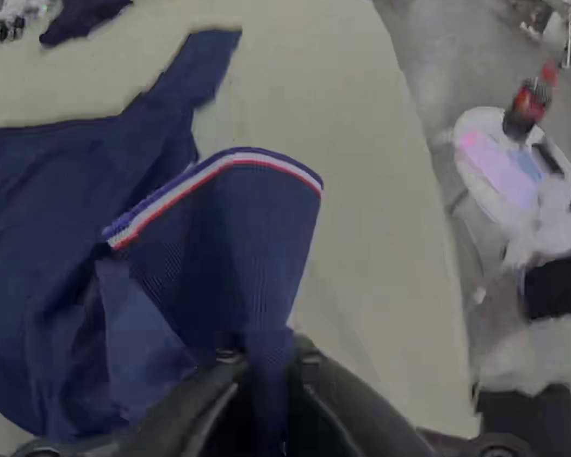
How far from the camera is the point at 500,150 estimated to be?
0.445m

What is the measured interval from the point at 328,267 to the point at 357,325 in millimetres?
68

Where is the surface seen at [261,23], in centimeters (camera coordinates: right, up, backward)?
(-5.0, 46.3, -59.9)

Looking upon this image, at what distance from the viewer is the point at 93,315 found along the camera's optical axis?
26.9 centimetres

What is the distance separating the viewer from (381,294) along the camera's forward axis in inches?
12.31

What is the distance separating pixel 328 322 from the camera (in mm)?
297

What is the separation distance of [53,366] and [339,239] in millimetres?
337

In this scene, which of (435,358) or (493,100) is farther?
(493,100)

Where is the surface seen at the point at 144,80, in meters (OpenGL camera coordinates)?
(-0.255, 0.267, -0.480)

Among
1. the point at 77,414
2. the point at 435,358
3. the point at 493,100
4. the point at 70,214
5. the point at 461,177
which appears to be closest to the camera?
the point at 77,414

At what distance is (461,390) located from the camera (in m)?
0.263

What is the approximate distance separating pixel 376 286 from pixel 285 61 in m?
0.430

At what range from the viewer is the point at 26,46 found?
605mm

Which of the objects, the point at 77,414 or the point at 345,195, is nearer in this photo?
the point at 77,414

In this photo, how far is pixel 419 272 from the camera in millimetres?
325

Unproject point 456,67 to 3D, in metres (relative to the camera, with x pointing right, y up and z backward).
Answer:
(0.969, 0.873, -1.407)

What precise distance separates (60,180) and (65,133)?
102 millimetres

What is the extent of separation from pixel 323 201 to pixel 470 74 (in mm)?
1638

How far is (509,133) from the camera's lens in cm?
46.2

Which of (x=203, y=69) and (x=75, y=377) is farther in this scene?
(x=203, y=69)

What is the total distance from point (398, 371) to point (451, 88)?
1.492 metres

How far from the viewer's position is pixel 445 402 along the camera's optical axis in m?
0.257

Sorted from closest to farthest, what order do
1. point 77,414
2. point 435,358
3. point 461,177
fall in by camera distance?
point 77,414 < point 435,358 < point 461,177
